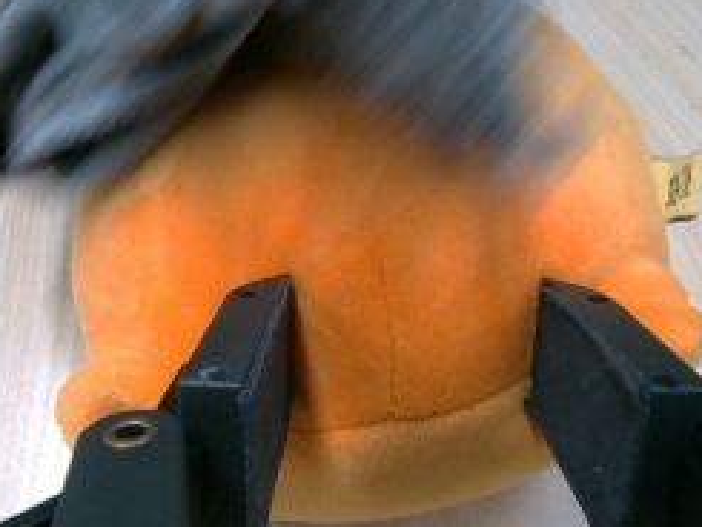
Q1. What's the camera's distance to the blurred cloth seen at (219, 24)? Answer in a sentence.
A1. That's 0.084 meters.

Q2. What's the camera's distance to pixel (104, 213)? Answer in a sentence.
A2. That's 0.112 meters.

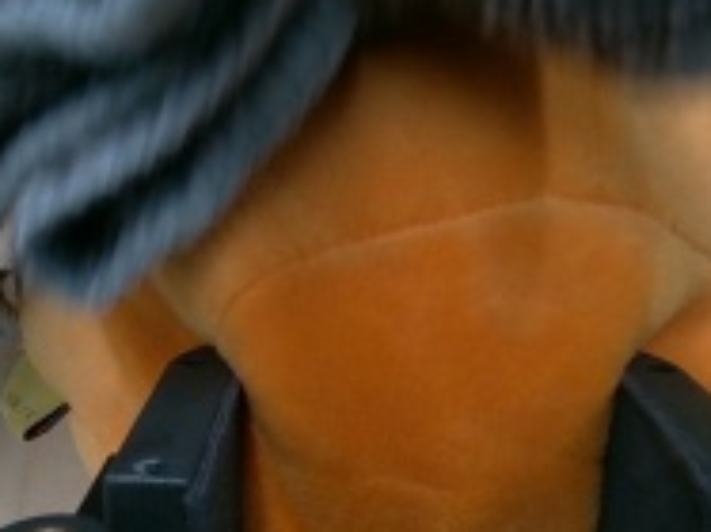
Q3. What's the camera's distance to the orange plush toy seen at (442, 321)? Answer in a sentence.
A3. That's 0.080 meters.

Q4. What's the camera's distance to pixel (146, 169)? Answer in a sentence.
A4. That's 0.088 meters.

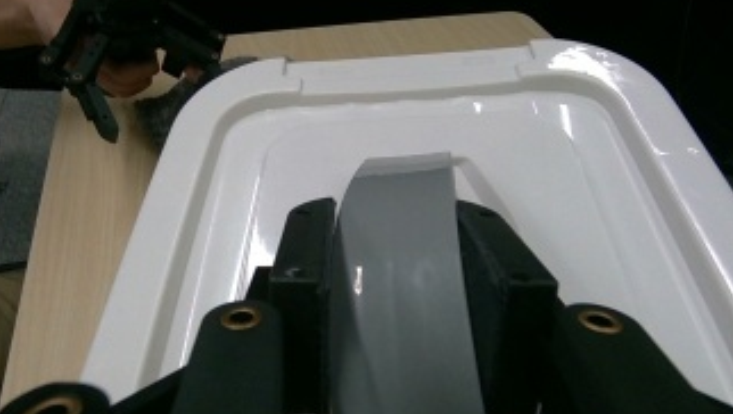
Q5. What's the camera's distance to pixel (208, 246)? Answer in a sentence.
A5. That's 0.140 meters.

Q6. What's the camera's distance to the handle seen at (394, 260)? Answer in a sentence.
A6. That's 0.087 meters.

